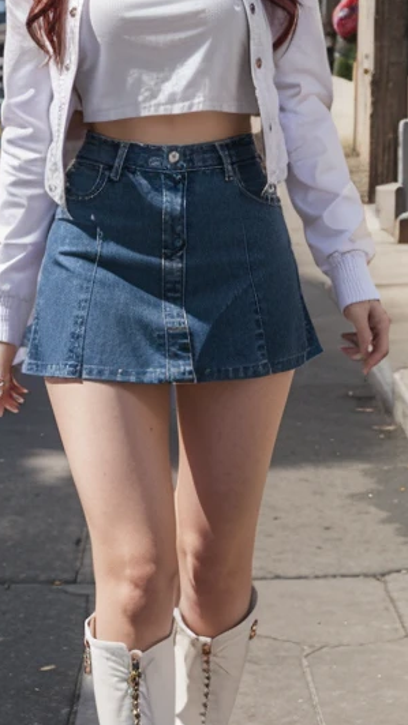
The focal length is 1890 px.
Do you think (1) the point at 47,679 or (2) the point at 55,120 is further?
(1) the point at 47,679

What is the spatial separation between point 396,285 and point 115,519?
7952 millimetres

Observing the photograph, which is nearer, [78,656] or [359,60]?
[78,656]

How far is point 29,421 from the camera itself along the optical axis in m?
7.65

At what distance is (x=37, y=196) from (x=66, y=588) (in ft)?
8.03

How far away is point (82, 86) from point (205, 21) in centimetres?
22

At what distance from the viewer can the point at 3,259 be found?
3.13 m

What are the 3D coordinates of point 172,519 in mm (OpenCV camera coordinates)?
(-50, 251, 3028)

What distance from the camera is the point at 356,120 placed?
18176mm

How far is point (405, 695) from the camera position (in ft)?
14.9

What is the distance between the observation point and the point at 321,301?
10.3 m

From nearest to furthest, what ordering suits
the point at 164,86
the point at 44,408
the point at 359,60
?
1. the point at 164,86
2. the point at 44,408
3. the point at 359,60

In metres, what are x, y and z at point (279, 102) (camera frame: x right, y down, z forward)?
(0.12, -0.43, 3.11)

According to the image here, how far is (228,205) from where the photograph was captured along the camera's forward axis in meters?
3.01

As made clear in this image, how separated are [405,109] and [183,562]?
1145cm

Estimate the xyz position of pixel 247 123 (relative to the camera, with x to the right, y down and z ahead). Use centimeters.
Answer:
(7, -39, 308)

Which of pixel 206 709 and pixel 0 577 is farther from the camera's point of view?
pixel 0 577

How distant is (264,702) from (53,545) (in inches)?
57.4

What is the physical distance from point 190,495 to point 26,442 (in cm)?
414

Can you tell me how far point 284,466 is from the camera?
22.7 feet

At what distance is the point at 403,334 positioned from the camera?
29.3 feet

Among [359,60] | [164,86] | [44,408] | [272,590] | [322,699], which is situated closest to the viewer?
[164,86]

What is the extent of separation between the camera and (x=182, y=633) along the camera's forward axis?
10.9 feet
